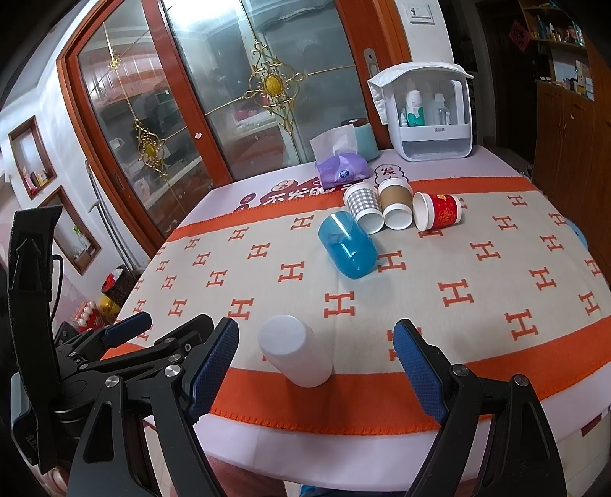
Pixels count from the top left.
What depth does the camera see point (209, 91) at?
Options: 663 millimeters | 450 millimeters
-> 663 millimeters
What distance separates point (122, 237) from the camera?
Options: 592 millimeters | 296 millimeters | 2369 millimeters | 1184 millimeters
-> 1184 millimeters
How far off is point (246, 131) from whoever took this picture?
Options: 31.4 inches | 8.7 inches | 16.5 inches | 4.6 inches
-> 31.4 inches
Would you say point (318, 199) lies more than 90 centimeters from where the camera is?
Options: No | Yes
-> No
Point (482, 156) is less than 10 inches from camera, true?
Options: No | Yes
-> No
